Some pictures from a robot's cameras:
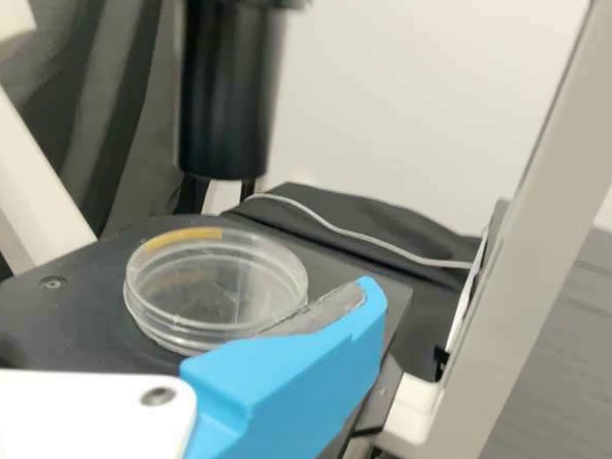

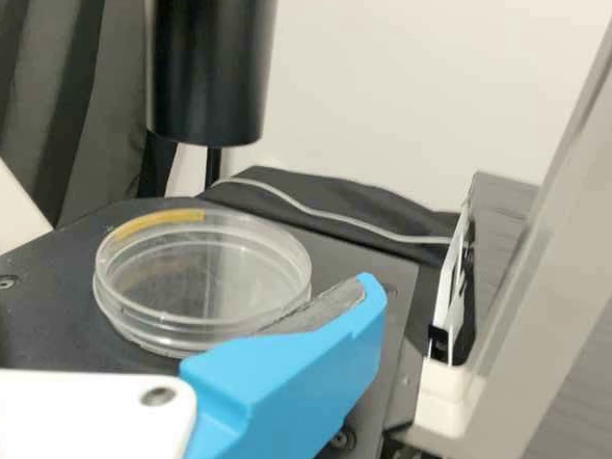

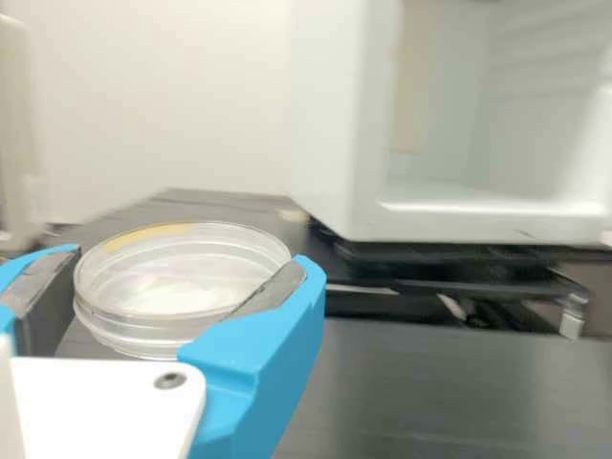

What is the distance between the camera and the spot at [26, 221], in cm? 44.3 cm.
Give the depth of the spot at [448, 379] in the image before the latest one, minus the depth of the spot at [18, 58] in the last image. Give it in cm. -24.3 cm.
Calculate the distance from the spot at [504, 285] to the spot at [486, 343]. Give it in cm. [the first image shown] 2.1 cm.
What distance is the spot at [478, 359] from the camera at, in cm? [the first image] 15.4 cm.
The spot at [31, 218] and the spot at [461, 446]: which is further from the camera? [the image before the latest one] The spot at [31, 218].
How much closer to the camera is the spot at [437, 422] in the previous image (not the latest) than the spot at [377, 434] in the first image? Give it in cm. 2.5 cm.
